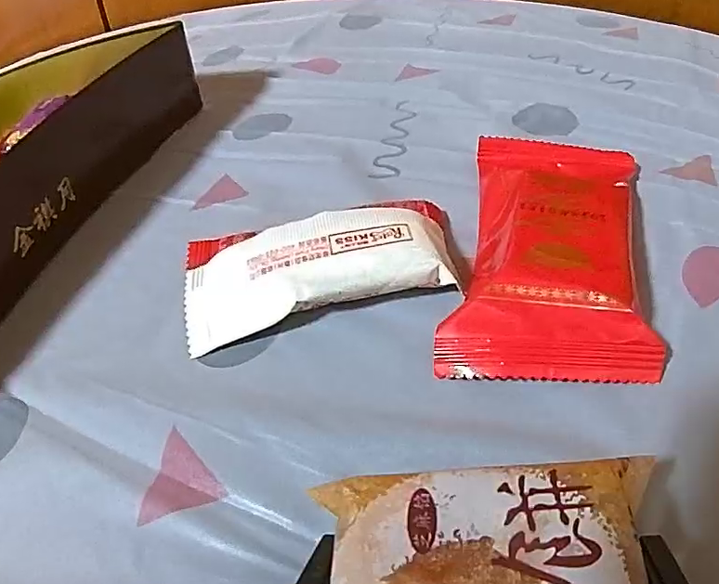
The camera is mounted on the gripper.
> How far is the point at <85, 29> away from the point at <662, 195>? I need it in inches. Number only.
30.0
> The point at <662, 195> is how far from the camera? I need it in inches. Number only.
7.9
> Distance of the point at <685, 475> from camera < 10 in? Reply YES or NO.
YES
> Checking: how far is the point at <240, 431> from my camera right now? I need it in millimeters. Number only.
150
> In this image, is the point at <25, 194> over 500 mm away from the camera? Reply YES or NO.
NO
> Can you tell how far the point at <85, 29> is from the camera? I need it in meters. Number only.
0.665
